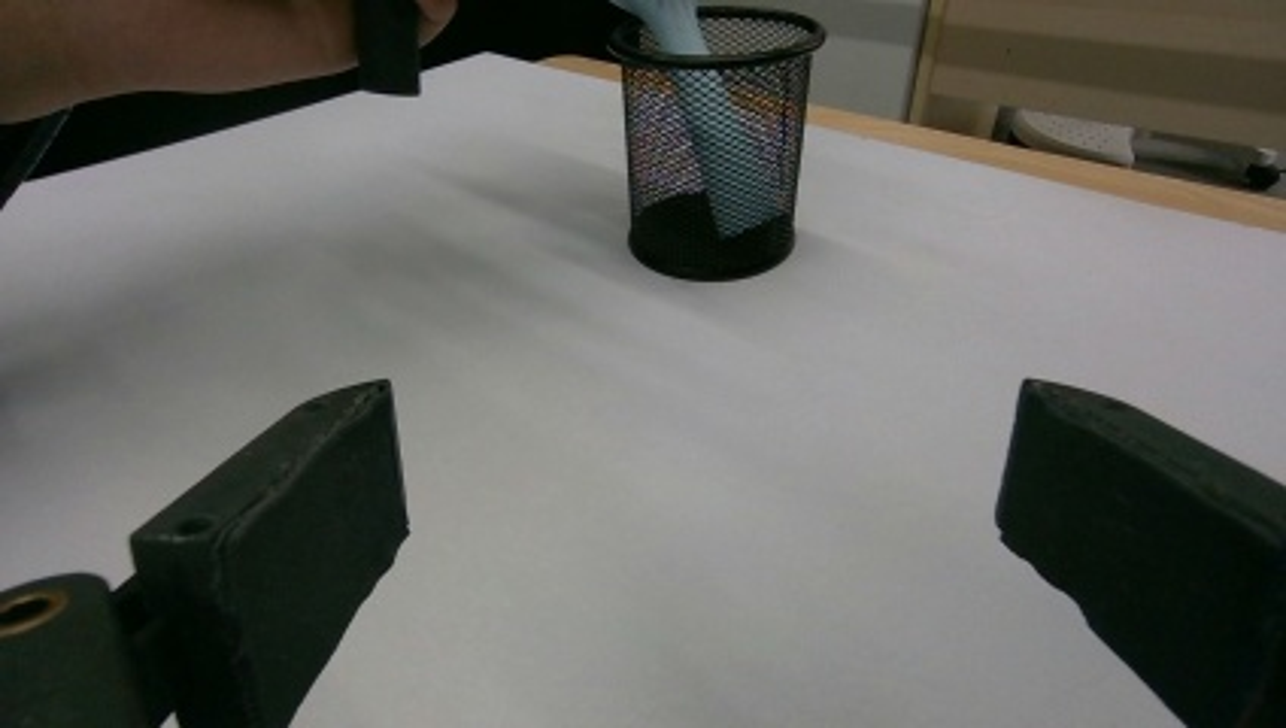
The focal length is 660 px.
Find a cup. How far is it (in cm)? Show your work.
Position in the image: (717, 144)
Edges: (627, 138), (799, 148)
Apparent span = √((799 − 627)² + (148 − 138)²) = 172 px
Physical span ≈ 7.5 cm
Depth = focal length × physical span ÷ apparent span = 660 × 7.5 ÷ 172 = 28.8 cm
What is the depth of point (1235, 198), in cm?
38.2
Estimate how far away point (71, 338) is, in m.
0.29
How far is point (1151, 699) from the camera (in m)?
0.15
